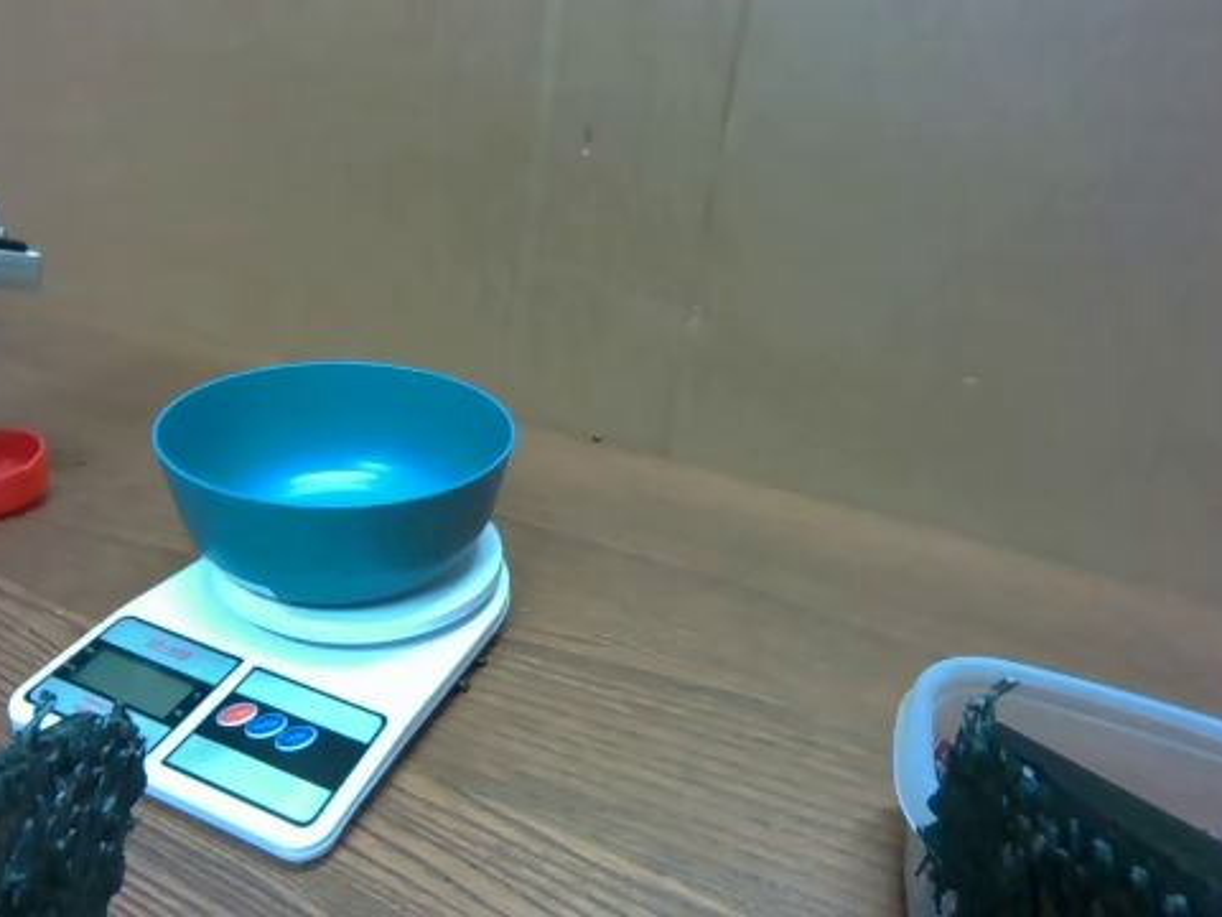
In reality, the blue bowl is 5.4 inches wide.
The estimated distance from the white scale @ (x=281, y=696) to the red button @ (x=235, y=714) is 0.7 inches.
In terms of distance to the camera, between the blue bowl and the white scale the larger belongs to the blue bowl.
